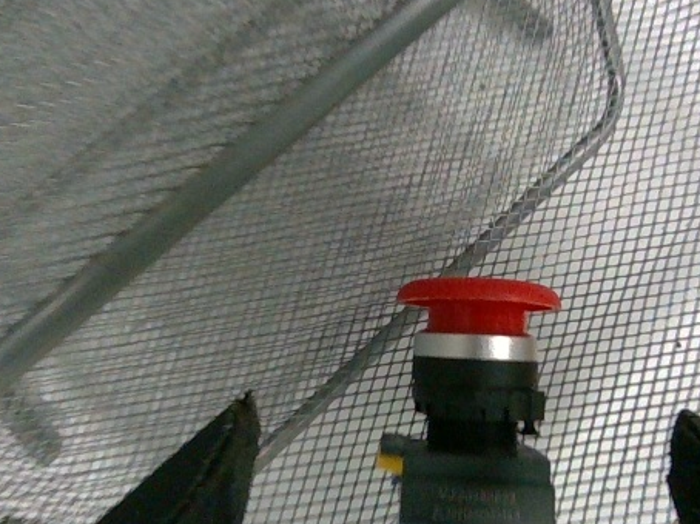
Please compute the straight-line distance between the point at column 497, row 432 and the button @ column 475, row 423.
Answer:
Around 0.5 cm.
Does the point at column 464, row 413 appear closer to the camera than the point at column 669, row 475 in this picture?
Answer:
no
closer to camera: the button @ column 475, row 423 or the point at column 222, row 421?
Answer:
Going with the point at column 222, row 421.
